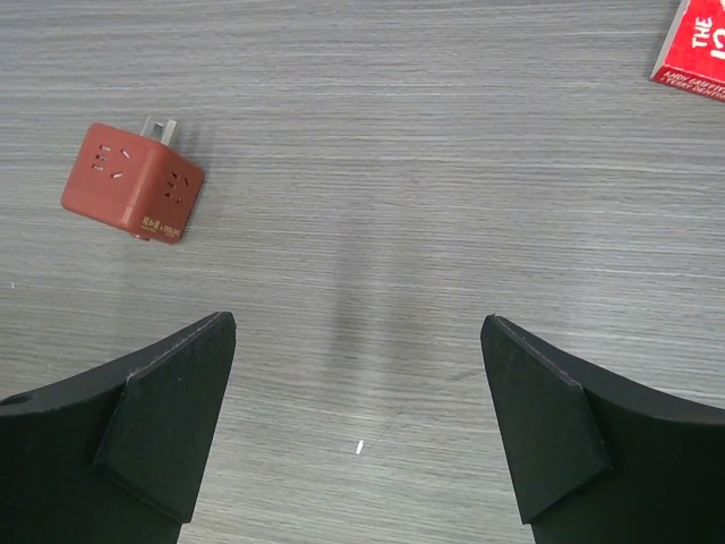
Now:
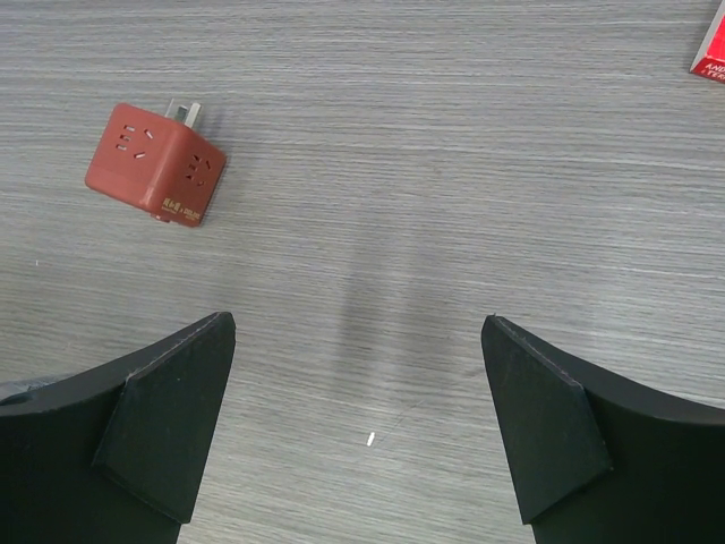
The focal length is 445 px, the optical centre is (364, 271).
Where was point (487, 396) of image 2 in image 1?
[473, 399]
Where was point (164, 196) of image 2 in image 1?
[143, 215]
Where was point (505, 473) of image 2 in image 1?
[493, 473]
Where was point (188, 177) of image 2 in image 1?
[167, 195]
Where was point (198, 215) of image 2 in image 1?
[178, 232]
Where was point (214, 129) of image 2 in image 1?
[191, 145]
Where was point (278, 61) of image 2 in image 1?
[252, 76]
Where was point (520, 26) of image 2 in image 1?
[489, 38]
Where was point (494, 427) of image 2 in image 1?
[481, 429]
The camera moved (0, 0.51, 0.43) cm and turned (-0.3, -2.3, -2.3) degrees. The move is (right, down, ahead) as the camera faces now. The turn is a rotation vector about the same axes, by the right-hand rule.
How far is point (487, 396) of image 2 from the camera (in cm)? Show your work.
Same point in image 1: (473, 399)
Lens distortion: small
With the camera's turn undone = (473, 399) rotated by (0.3, 2.3, 2.3) degrees = (487, 402)
Parallax in y = 402 - 396 = 6 px, too small to triangulate
Depth ≈ 26.6 cm
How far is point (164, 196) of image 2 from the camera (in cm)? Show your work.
Same point in image 1: (143, 215)
Lens distortion: small
With the camera's turn undone = (143, 215) rotated by (0.3, 2.3, 2.3) degrees = (167, 205)
Parallax in y = 205 - 196 = 9 px, too small to triangulate
Depth ≈ 26.6 cm
